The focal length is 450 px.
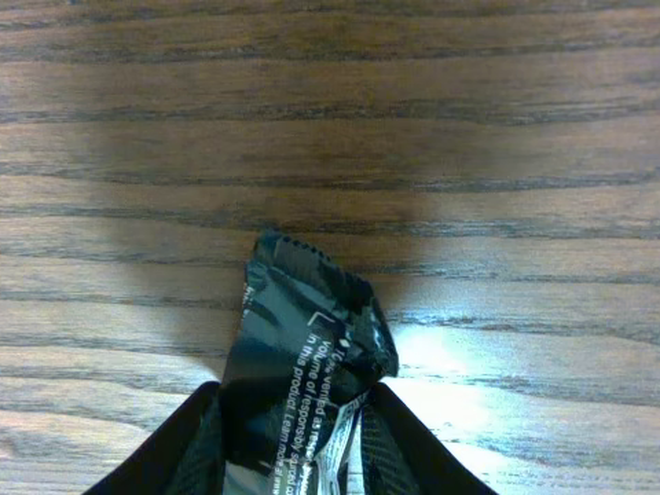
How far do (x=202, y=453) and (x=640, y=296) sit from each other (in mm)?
88

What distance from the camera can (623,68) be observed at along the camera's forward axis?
0.08 meters

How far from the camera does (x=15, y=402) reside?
105mm

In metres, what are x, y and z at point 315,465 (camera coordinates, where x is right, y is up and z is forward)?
(-0.003, -0.039, 0.079)

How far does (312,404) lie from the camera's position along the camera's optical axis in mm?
77

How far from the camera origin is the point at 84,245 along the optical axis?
89mm

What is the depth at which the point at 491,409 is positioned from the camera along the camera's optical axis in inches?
4.08

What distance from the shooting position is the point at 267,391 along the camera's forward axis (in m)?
0.08

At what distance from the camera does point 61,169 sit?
83 millimetres

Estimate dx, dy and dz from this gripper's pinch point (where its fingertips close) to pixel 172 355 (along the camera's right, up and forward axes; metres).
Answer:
(-0.026, 0.009, 0.004)

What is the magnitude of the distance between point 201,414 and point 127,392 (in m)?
0.04

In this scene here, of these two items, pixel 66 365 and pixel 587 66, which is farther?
pixel 66 365

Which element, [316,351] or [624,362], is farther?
[624,362]

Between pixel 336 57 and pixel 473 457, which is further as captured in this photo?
pixel 473 457

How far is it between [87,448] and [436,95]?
0.12m

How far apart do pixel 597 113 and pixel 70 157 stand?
9.5cm

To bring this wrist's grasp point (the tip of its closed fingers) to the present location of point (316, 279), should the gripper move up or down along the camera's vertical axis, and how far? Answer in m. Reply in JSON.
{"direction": "up", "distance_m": 0.028}

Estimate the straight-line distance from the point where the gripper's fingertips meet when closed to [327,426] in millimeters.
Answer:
19

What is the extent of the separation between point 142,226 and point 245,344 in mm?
32

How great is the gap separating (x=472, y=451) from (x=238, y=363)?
0.208 ft

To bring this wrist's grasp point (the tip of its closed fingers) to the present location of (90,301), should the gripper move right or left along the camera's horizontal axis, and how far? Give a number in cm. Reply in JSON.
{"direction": "left", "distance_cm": 4.3}

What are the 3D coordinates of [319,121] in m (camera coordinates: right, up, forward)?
(-0.002, 0.022, 0.080)

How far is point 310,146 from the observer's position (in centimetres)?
8.1

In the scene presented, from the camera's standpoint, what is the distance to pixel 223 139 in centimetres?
8.1

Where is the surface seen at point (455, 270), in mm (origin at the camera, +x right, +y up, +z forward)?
(25, -4, 91)
